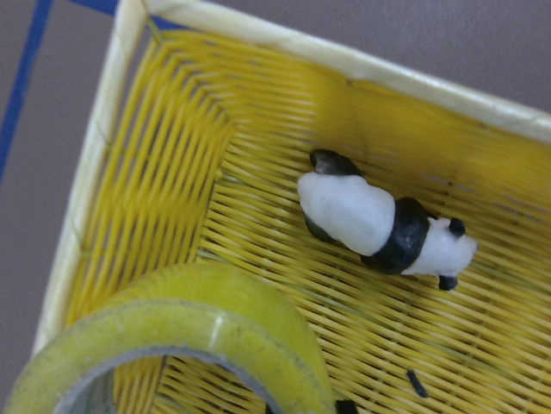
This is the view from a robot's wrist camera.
Point (311, 25) is less than 6.9 inches from camera, true? -> no
please estimate depth for point (532, 45) -> Point (532, 45) lies at roughly 8.3 inches from the camera.
Pick the farther one: point (256, 295) or point (335, 289). -> Seen from the camera, of point (256, 295) and point (335, 289) the further one is point (335, 289).
What distance is point (379, 319) from the camera at? -> From the lens, point (379, 319) is about 8.8 inches away.
If you measured straight from point (335, 289) to point (441, 323) with a ruler, what would you get? -> A string stretched from point (335, 289) to point (441, 323) would measure 2.4 inches.
